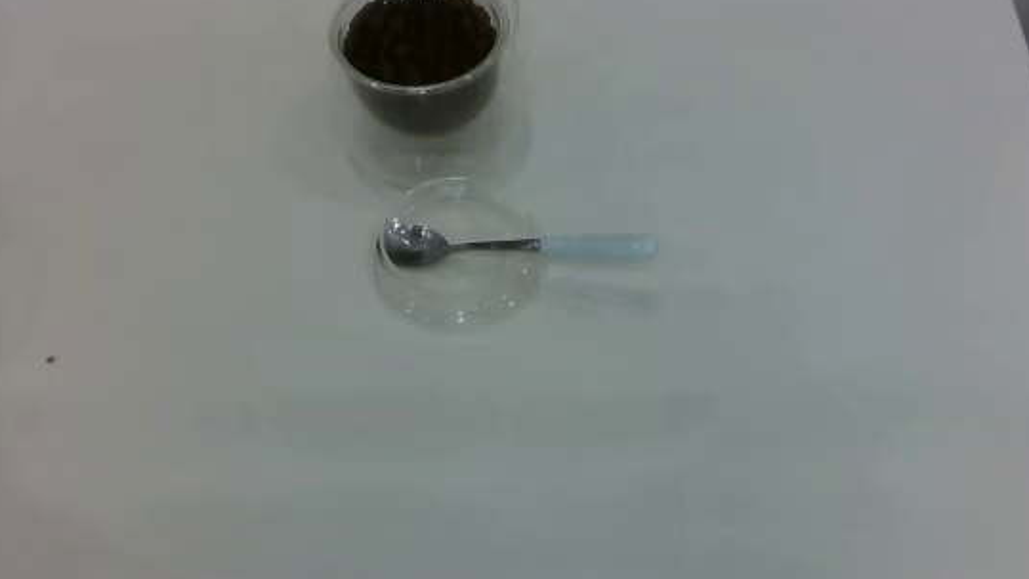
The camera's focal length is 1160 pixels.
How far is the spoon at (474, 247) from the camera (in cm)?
58.9
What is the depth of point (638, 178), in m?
0.612
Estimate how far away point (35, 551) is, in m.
0.517
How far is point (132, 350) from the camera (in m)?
0.570
